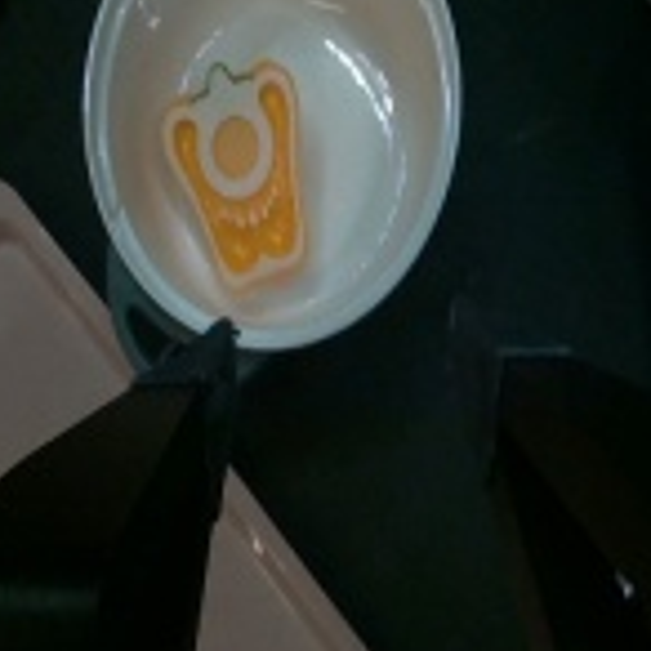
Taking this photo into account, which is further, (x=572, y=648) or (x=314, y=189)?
(x=314, y=189)

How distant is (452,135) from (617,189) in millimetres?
84

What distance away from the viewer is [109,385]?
9.83 inches

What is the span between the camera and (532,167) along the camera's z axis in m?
0.249

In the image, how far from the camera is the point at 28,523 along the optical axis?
8.2 centimetres

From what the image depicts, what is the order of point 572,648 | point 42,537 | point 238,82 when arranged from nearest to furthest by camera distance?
1. point 42,537
2. point 572,648
3. point 238,82

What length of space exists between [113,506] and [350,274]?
162 millimetres

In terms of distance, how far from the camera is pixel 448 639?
23.8 centimetres

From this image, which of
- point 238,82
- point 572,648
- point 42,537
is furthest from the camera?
point 238,82

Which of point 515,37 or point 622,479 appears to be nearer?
point 622,479

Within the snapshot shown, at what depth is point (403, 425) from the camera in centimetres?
24.5

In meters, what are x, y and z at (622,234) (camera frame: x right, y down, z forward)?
(0.103, -0.024, 0.245)

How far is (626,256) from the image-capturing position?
245mm

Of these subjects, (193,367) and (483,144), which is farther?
(483,144)

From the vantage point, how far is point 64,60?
260mm

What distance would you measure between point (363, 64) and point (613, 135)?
91 millimetres

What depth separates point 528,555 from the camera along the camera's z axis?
120 millimetres

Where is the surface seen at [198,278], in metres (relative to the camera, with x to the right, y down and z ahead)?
(-0.043, -0.012, 0.234)

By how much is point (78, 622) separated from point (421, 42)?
0.176 metres

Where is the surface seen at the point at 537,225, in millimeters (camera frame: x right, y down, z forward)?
(74, -27, 247)

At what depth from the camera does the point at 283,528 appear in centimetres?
24.4

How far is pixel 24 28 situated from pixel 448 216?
0.558 ft

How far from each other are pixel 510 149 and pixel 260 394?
11.0 cm
